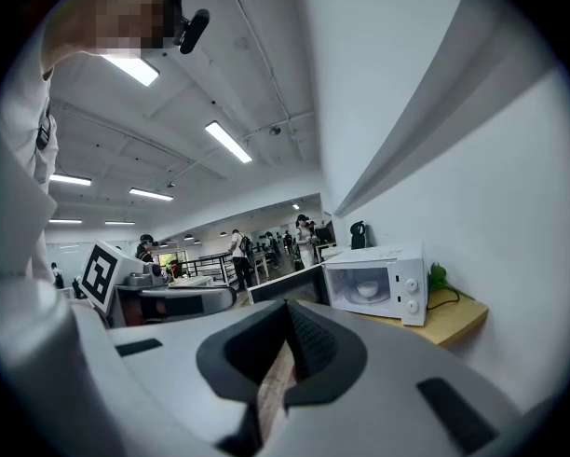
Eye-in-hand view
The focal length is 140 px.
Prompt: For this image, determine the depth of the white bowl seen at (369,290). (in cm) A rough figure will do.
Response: 55 centimeters.

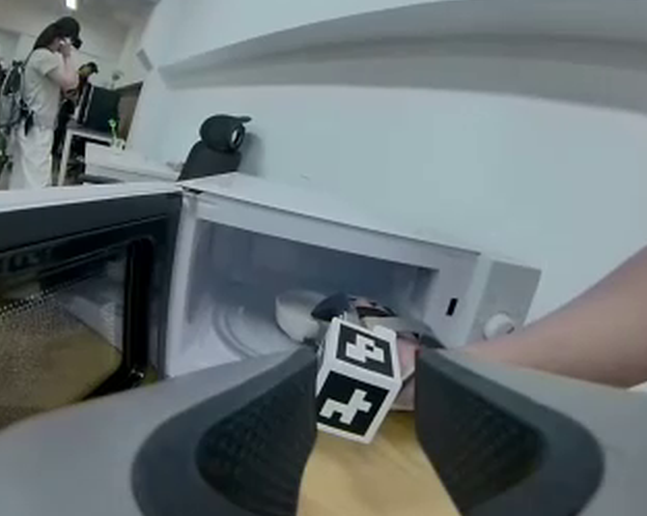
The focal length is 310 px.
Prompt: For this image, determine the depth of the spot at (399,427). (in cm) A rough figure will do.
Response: 41 centimeters.

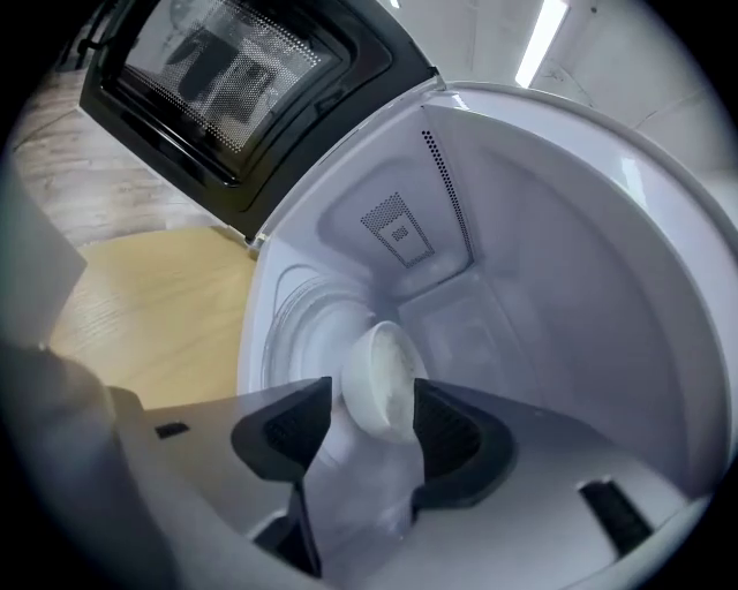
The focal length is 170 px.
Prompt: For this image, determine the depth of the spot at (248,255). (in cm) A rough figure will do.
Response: 18 centimeters.

